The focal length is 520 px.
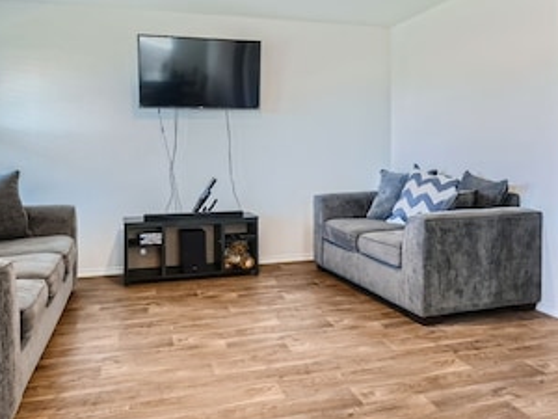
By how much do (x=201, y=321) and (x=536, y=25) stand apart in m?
2.89

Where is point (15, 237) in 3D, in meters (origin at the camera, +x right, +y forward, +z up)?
(-1.76, 3.65, -0.17)

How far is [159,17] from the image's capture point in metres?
4.56

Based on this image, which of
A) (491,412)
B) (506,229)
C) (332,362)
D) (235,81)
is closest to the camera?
(491,412)

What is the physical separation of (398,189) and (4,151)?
10.8 feet

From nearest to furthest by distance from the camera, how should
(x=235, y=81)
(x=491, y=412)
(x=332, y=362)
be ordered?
(x=491, y=412), (x=332, y=362), (x=235, y=81)

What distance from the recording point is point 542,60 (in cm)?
321

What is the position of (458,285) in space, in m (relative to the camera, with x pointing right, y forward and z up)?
(1.12, 3.23, -0.46)

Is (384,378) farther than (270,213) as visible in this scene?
No

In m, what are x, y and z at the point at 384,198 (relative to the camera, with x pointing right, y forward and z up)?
(0.89, 4.34, 0.11)

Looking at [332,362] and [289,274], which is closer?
[332,362]

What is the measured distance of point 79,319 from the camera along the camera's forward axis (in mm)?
3476

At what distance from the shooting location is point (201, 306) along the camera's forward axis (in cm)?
372

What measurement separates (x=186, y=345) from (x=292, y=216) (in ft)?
7.46

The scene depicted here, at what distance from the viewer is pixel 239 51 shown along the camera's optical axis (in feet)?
14.9

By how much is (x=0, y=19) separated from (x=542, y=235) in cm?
447

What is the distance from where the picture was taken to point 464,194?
136 inches

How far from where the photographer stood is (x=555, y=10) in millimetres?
3082

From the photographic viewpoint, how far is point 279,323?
333 centimetres

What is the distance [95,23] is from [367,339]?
3452mm

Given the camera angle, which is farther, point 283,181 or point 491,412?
point 283,181

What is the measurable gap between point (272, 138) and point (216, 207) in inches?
32.7

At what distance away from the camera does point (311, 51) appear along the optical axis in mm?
4963
